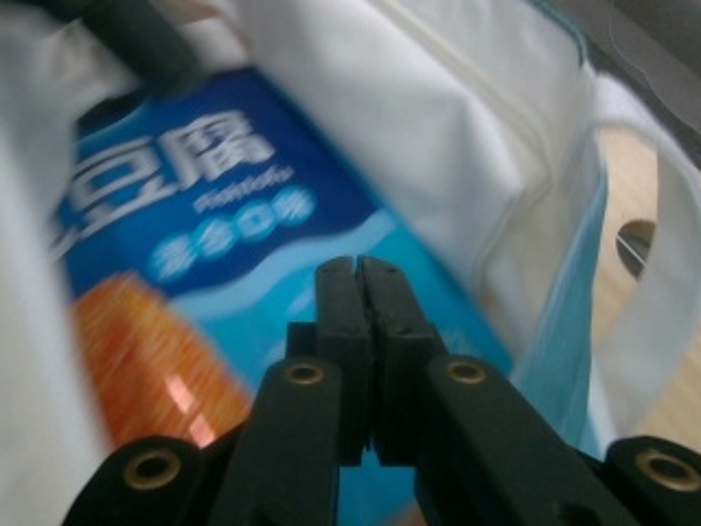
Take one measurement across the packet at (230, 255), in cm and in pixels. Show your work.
True size ≈ 11.7 cm
Endpoints: (72, 294), (394, 215)
Size in the image = sqrt((394 - 72)^2 + (294 - 215)^2) = 332 px
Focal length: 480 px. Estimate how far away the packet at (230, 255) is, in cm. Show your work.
Depth = focal length * true size / size in the image = 480 * 11.7 / 332 = 16.9 cm
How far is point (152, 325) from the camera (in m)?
0.15
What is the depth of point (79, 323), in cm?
15.8
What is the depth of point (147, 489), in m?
0.05
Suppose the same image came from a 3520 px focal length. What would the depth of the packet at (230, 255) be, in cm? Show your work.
Depth = focal length * true size / size in the image = 3520 * 11.7 / 332 = 124.0 cm
